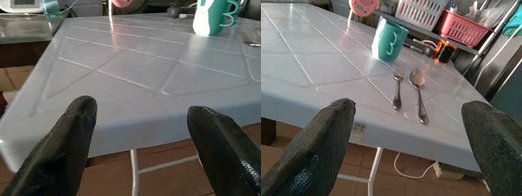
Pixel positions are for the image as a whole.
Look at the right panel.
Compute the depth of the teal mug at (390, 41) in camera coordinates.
about 41.2cm
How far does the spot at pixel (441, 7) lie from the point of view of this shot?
about 81.7cm
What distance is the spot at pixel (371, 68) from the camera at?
about 37.9cm
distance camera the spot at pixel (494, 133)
about 7.1cm
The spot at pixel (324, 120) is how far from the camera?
about 7.1cm
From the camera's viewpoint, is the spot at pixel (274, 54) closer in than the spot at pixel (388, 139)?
no
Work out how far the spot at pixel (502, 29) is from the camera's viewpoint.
about 87.3cm
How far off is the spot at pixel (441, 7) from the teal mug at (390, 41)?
about 56.1cm
